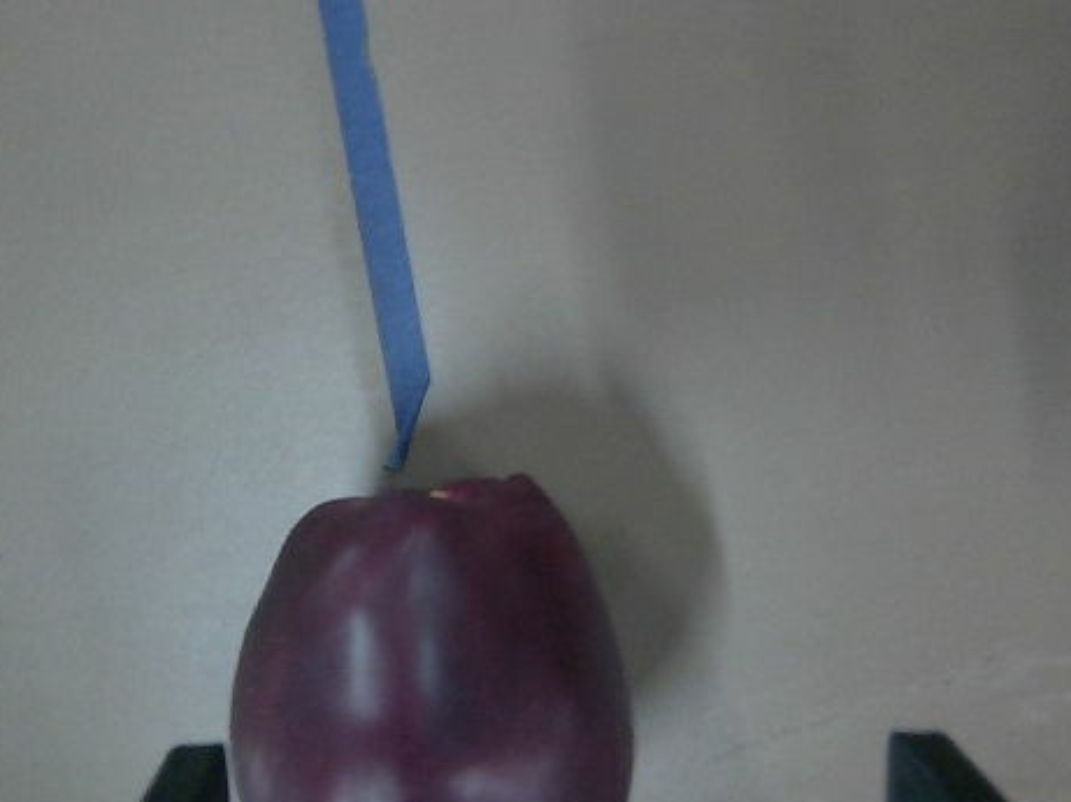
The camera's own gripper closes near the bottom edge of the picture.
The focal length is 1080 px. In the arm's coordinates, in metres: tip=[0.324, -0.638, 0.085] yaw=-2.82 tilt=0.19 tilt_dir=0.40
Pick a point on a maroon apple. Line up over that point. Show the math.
Maroon apple: pixel (433, 714)
Going straight down, the gripper lands at: (579, 661)
Error right in the picture: about -0.025 m
Error up in the picture: about -0.006 m
Picture right, in the arm's axes = (cos(yaw), sin(yaw)) = (cos(-2.82), sin(-2.82)) = (-0.949, -0.316)
Picture up, in the arm's axes = (-sin(yaw), cos(yaw)) = (0.316, -0.949)
Move = error right * picture right + error up * picture up = -0.025 * (-0.949, -0.316) + (-0.006) * (0.316, -0.949) = (0.022, 0.014) m
New position = tip + move = (0.324, -0.638) + (0.022, 0.014) = (0.346, -0.624) m
Length of the move = sqrt(0.022^2 + 0.014^2) = 0.026 m
Already lined up (within 0.02 m)? 0.026 >= 0.02, so no
